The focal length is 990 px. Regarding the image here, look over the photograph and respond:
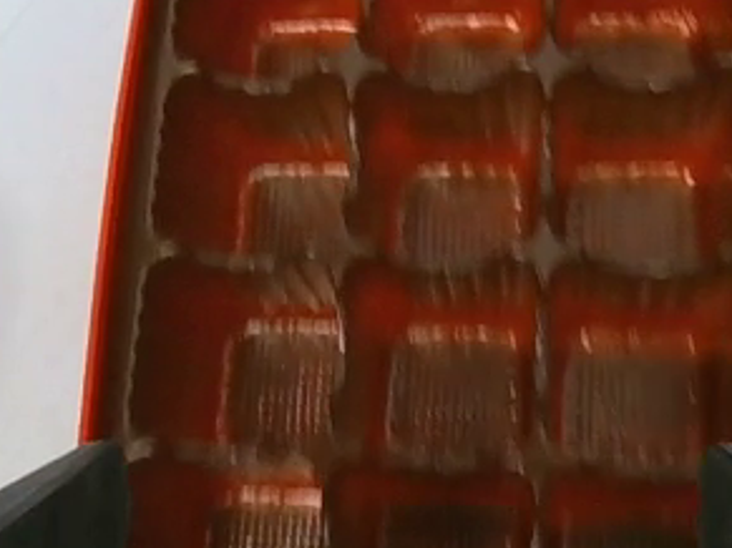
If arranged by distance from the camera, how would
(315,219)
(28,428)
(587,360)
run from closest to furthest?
(587,360), (315,219), (28,428)

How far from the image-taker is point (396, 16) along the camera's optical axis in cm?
22.6

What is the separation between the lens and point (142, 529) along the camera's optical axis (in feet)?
0.631

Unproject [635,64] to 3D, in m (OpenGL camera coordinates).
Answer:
(0.058, 0.045, -0.214)

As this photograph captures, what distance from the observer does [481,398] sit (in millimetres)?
196

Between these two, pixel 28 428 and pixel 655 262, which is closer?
pixel 655 262

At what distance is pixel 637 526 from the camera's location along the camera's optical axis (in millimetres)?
180

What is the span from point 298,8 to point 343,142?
3.6 centimetres

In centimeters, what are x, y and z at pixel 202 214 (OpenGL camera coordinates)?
(-3.5, 1.3, -21.7)

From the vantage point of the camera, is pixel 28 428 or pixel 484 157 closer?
pixel 484 157

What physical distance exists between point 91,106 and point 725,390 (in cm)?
19.4

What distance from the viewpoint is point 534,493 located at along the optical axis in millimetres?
186

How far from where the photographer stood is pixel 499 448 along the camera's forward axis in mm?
191

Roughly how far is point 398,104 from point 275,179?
3.2 cm

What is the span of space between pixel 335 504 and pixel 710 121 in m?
0.110

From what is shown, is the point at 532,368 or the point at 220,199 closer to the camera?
the point at 532,368

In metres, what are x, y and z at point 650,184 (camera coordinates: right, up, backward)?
(0.059, 0.018, -0.204)

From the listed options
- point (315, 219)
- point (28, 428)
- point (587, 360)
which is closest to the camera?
point (587, 360)

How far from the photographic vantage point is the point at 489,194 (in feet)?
0.689

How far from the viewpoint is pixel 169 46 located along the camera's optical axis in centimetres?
22.9

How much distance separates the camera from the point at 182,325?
209 mm

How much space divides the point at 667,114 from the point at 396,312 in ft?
0.232

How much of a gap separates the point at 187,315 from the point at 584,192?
0.087 meters
